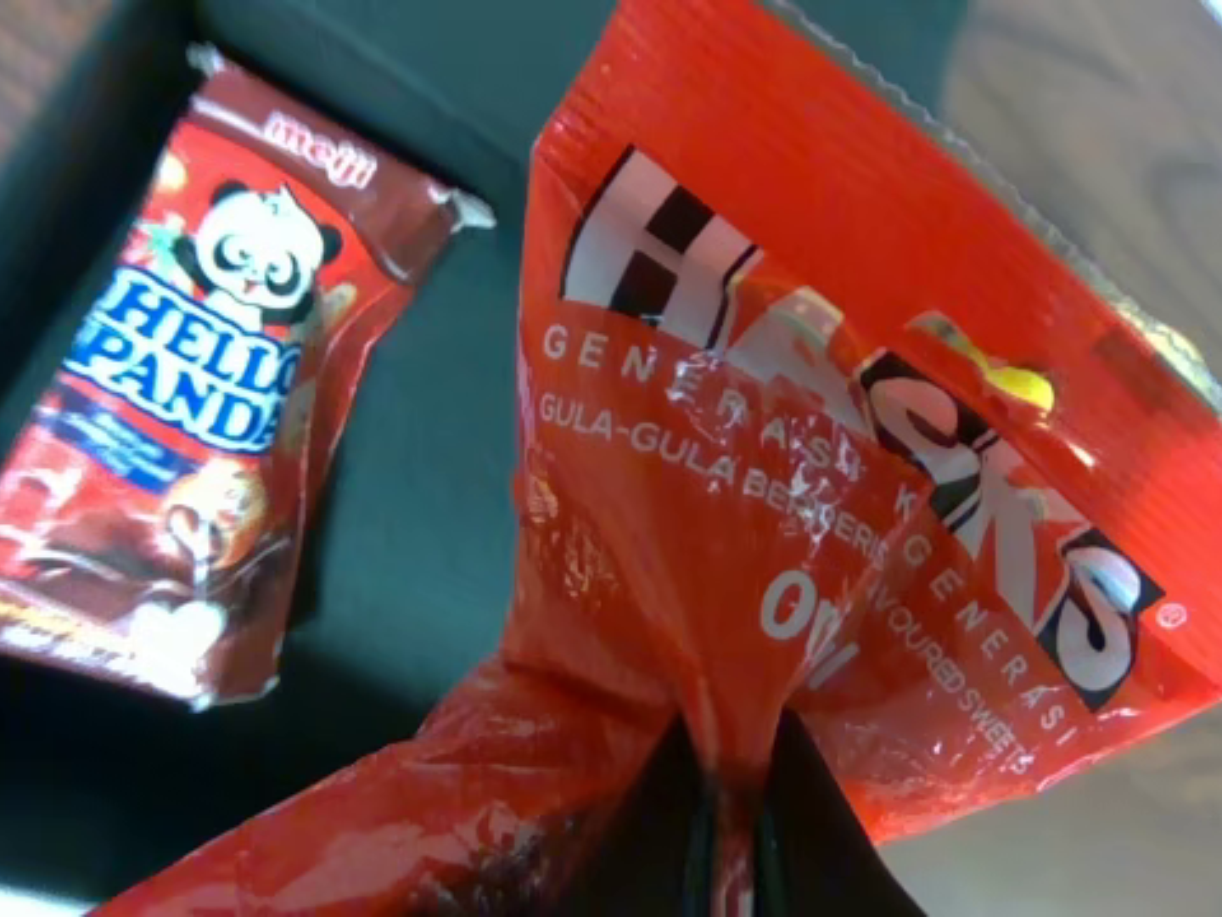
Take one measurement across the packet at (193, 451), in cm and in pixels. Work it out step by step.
Physical size ≈ 13.5 cm
Endpoints: (88, 674), (345, 130)
Size in the image = √((345 - 88)² + (674 - 130)²) = 602 px
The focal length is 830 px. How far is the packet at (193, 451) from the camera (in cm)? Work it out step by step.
Distance = focal length · physical size / size in the image = 830 · 13.5 / 602 = 18.6 cm
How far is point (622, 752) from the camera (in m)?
0.093
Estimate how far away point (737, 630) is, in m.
0.091
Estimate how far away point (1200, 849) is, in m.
0.431
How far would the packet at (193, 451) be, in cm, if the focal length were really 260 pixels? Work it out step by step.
Distance = focal length · physical size / size in the image = 260 · 13.5 / 602 = 5.8 cm
